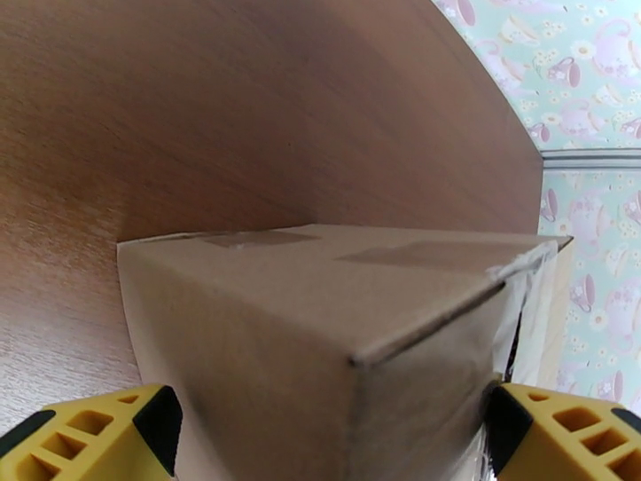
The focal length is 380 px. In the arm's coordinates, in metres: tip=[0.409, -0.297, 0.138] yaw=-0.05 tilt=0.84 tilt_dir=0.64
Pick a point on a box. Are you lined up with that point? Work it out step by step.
Box: pixel (324, 352)
Spot straight below the gripper: (344, 404)
Error right in the image ≈ -0.027 m
Error up in the image ≈ 0.028 m
Image right, in the arm's axes = (cos(yaw), sin(yaw)) = (cos(-0.05), sin(-0.05)) = (0.999, -0.050)
Image up, in the arm's axes = (-sin(yaw), cos(yaw)) = (0.050, 0.999)
Move = error right * image right + error up * image up = -0.027 * (0.999, -0.050) + 0.028 * (0.050, 0.999) = (-0.026, 0.029) m
Goal = tip + move = (0.409, -0.297) + (-0.026, 0.029) = (0.383, -0.268) m
Distance to move = sqrt((-0.026)^2 + 0.029^2) = 0.039 m
Lined up (within 0.02 m)? 0.039 >= 0.02, so no
